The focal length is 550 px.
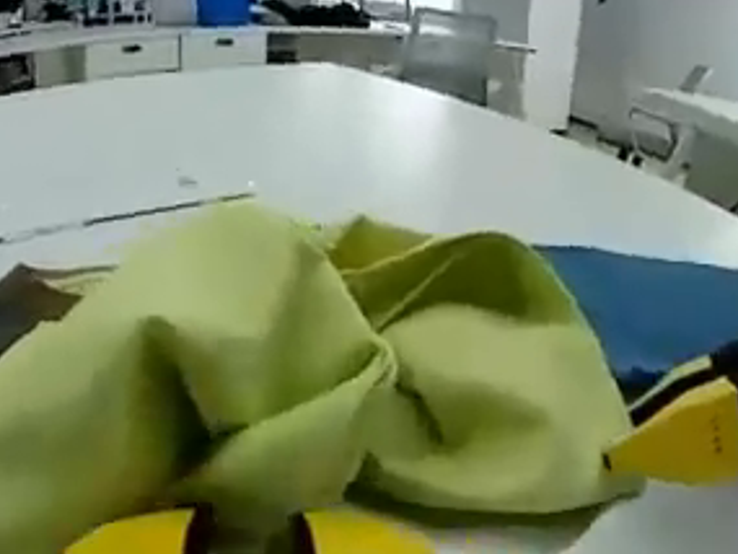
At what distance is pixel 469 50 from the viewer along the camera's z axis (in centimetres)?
257.5

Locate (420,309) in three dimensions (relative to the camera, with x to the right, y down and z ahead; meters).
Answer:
(0.019, 0.011, 0.196)

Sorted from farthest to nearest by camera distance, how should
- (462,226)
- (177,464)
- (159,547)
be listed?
(462,226) → (177,464) → (159,547)

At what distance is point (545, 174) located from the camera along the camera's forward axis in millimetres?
471

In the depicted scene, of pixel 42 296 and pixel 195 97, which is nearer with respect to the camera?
pixel 42 296

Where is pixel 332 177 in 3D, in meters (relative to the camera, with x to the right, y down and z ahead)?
(-0.026, -0.074, 0.402)

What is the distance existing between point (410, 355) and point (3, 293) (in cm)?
18.6

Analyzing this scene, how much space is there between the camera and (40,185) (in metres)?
0.349

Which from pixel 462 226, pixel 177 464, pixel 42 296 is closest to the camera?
pixel 177 464

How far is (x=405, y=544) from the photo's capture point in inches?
3.87

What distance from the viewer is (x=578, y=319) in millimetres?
194

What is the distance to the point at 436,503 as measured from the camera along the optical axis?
151 millimetres

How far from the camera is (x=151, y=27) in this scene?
88.84 inches

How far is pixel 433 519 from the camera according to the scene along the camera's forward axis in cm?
15.1

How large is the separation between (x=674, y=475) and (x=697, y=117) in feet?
6.585

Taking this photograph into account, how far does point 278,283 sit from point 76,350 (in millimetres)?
55

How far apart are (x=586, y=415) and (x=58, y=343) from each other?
0.157 m

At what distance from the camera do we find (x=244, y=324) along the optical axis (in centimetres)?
12.7

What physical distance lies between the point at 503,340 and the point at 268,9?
104.20 inches

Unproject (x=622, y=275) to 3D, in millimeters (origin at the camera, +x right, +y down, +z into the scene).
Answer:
(148, -1, 293)

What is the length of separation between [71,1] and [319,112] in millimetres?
5222

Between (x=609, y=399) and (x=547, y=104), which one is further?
(x=547, y=104)

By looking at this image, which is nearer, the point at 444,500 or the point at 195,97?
the point at 444,500
